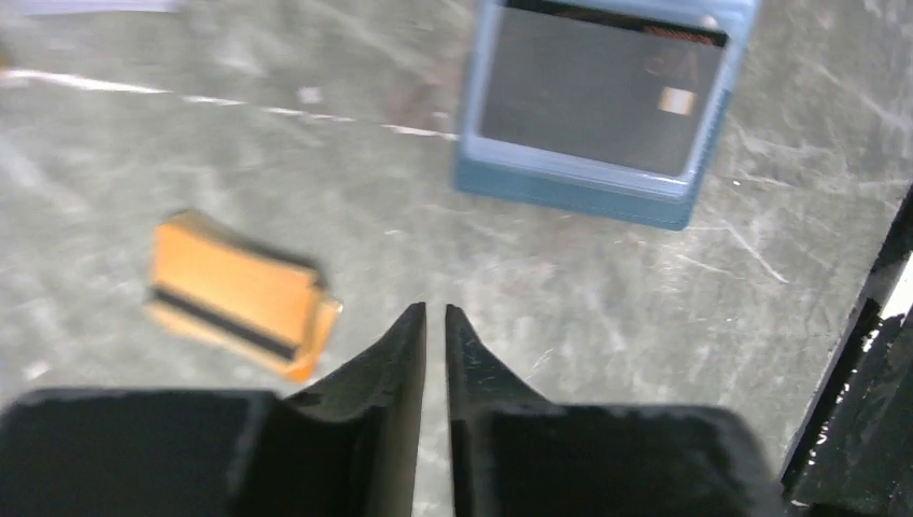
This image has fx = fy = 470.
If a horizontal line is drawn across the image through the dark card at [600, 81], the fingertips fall below it.
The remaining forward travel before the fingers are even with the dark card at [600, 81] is 88 millimetres.
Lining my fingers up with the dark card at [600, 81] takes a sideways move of 62 millimetres right.
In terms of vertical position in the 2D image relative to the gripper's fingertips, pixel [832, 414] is further down.
